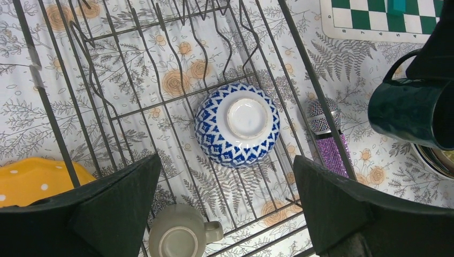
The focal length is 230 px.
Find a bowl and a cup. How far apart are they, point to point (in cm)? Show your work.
Bowl: pixel (237, 122), depth: about 26.2 cm
Cup: pixel (182, 235), depth: about 23.6 cm
Offset across the image: about 13.0 cm
Depth offset = 26.2 - 23.6 = 2.6 cm
Distance = sqrt(offset across the image^2 + depth offset^2) = sqrt(13.0^2 + 2.6^2) = 13.3 cm
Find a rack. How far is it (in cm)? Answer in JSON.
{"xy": [123, 64], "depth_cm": 32.4}
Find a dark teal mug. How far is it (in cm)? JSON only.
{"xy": [410, 111], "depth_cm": 26.7}
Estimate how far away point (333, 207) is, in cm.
9.1
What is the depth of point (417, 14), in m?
0.43
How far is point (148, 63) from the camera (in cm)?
33.1
